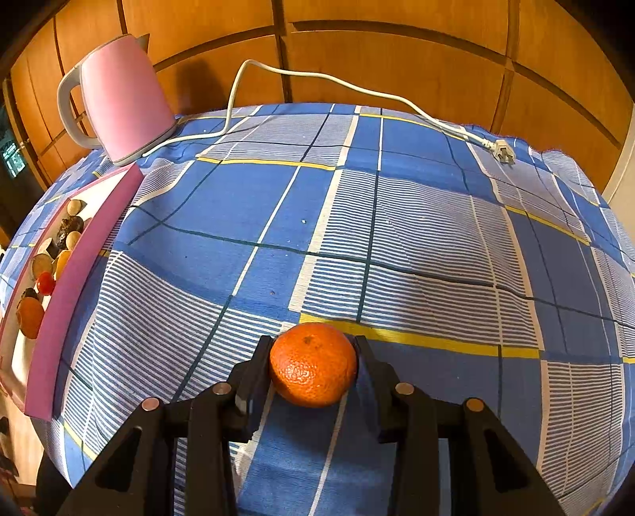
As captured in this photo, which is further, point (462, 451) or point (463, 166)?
point (463, 166)

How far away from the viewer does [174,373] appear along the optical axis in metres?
0.11

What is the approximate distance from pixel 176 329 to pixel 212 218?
0.330 feet

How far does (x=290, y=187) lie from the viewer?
0.21 meters

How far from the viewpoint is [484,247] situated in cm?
15.9

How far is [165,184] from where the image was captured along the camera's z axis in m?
0.22

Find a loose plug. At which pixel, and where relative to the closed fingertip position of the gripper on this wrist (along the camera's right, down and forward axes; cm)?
(502,153), offset (26.6, -21.1, 10.2)

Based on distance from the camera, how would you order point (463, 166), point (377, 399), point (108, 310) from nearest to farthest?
point (377, 399), point (108, 310), point (463, 166)

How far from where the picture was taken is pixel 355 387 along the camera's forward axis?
0.364ft

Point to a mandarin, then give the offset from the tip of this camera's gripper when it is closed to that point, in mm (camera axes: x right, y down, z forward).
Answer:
(313, 364), offset (-1, -2, -37)

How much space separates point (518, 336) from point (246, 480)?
18.1 centimetres

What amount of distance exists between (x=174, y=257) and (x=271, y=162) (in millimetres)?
141

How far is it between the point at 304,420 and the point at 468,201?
0.734ft

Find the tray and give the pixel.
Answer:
(79, 270)

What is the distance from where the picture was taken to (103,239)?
0.594 ft

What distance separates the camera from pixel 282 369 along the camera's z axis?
0.09m

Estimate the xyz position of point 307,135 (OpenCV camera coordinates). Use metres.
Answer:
(-0.006, -0.177, 0.269)

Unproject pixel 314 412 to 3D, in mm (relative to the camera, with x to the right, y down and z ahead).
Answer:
(1, 65, 105)

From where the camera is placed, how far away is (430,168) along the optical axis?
218mm

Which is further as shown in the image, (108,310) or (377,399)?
(108,310)
